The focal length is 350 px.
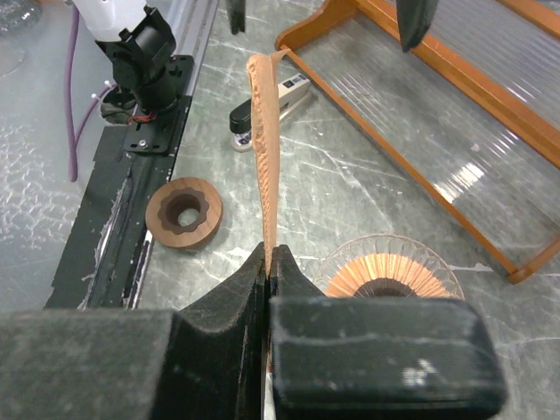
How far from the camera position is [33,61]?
63.3 cm

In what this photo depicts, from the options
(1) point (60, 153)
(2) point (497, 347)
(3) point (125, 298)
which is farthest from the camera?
(1) point (60, 153)

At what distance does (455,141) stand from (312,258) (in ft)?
0.892

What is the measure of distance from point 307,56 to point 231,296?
22.87 inches

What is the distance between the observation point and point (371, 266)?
28.8 centimetres

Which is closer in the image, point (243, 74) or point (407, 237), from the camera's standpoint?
point (407, 237)

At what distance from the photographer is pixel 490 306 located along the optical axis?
0.403 m

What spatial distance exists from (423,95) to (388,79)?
0.061 metres

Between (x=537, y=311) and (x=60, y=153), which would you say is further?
(x=60, y=153)

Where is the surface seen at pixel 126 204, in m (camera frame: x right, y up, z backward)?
(-0.215, 0.008, -0.493)

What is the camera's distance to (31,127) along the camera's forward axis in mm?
567

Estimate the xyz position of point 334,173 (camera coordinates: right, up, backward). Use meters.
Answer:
(0.077, 0.051, -0.492)

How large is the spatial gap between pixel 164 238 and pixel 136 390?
0.433 metres

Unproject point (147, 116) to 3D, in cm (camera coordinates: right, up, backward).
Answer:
(-20.6, 14.6, -54.4)

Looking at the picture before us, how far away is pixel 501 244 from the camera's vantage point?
43.2cm

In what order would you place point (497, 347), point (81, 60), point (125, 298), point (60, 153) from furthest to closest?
1. point (81, 60)
2. point (60, 153)
3. point (125, 298)
4. point (497, 347)

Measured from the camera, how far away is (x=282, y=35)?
56.4 cm

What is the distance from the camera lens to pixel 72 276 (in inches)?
17.81

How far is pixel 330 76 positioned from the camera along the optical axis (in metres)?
0.570

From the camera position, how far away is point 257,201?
18.99 inches

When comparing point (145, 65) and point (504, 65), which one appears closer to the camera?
point (145, 65)

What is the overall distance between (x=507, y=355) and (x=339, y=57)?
49.1cm

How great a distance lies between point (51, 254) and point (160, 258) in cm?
15.1
